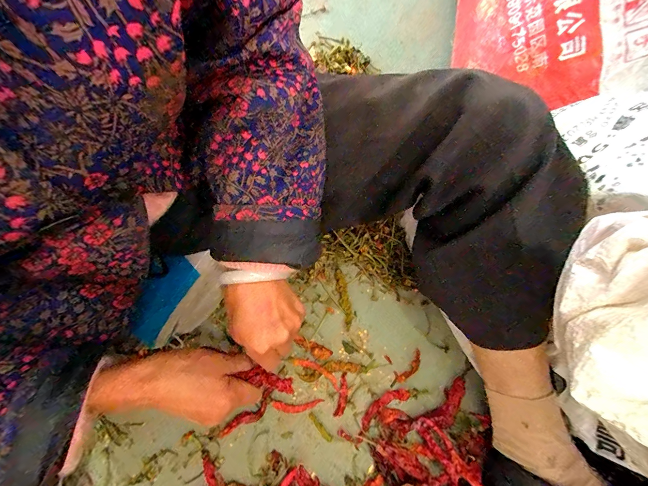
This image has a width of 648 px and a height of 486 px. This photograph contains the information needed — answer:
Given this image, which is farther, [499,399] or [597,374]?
[499,399]

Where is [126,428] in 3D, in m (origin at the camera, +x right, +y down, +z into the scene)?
(-0.254, 0.238, 0.370)

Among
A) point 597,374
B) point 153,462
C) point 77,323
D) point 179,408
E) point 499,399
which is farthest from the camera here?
point 153,462

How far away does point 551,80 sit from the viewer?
0.35 meters

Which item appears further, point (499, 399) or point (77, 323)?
point (499, 399)

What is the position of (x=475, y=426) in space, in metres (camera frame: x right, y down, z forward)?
(0.188, 0.227, 0.356)

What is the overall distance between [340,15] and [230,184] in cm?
49.7

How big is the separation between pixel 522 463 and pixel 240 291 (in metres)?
0.35

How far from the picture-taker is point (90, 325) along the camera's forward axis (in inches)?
11.46

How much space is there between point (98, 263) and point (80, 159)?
135 millimetres

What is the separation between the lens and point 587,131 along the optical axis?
0.975 ft

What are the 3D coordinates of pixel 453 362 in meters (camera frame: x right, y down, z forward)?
(0.172, 0.159, 0.385)

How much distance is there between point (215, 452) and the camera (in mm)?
360

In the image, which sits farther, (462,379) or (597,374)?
(462,379)

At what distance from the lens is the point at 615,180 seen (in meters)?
0.25

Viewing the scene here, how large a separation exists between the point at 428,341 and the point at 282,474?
0.818 feet

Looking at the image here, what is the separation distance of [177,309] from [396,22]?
61.0 cm

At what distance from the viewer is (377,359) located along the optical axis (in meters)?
0.39

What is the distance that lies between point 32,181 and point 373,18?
2.002ft

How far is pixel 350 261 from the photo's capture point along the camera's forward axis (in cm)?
41.0

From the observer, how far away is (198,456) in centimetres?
36.1

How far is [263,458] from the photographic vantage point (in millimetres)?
359

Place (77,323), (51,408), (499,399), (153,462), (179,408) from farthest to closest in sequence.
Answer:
(153,462)
(499,399)
(77,323)
(179,408)
(51,408)
